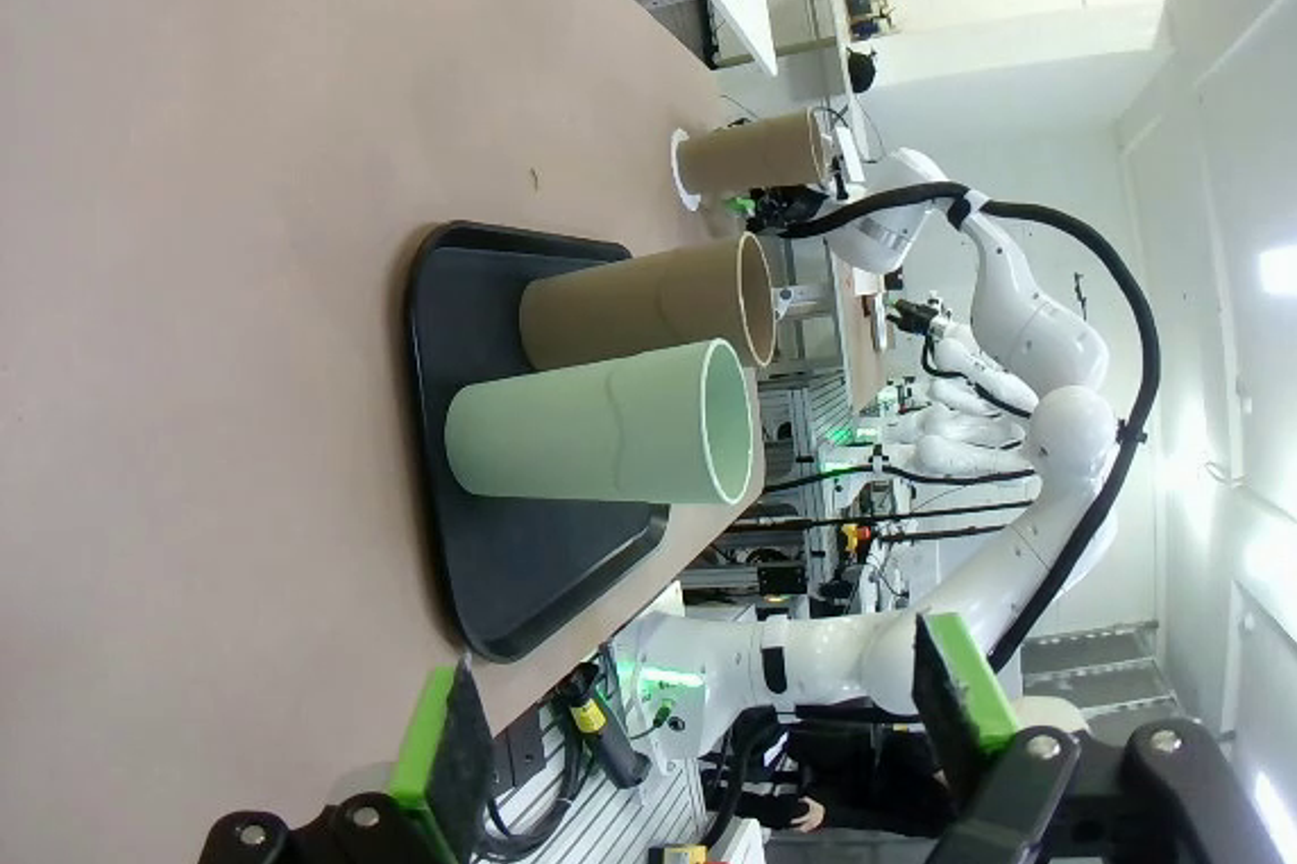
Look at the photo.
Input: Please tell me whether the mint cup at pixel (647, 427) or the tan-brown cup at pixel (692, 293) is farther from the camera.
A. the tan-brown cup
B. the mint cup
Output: A. the tan-brown cup
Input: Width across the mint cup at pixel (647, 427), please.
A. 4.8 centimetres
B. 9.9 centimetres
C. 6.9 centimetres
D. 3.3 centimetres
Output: C. 6.9 centimetres
